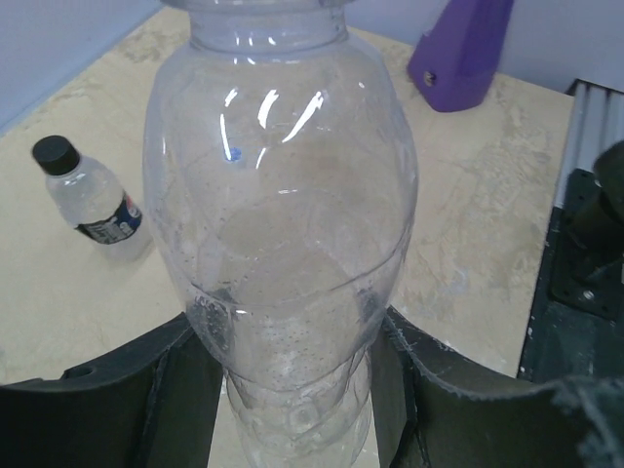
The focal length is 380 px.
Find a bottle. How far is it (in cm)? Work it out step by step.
Position in the image: (92, 200)
Edge pixels: (63, 217), (116, 178)
Apparent size = sqrt((116 - 63)^2 + (217 - 178)^2) = 66 px
True size: about 5.7 cm
Depth = focal length * true size / apparent size = 380 * 5.7 / 66 = 32.8 cm
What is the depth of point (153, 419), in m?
0.076
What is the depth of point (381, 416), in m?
0.110
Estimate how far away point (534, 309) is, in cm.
40.4
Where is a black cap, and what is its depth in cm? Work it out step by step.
Position in the image: (57, 156)
Edge pixels: (43, 139), (69, 171)
Apparent size = sqrt((69 - 43)^2 + (171 - 139)^2) = 41 px
True size: about 3.2 cm
Depth = focal length * true size / apparent size = 380 * 3.2 / 41 = 29.7 cm
